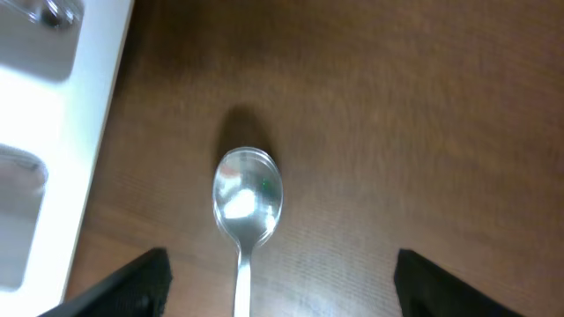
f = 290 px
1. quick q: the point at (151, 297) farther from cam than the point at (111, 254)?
no
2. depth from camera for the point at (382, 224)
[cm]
18.7 centimeters
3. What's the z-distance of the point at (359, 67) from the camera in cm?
17.5 centimeters
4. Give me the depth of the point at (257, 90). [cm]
17.5 centimeters
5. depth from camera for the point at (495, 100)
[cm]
17.9 centimeters
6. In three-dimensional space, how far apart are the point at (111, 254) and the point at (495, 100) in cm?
26.7 centimeters
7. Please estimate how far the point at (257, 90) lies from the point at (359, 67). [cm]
6.4 centimeters
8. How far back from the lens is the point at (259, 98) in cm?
17.5 centimeters
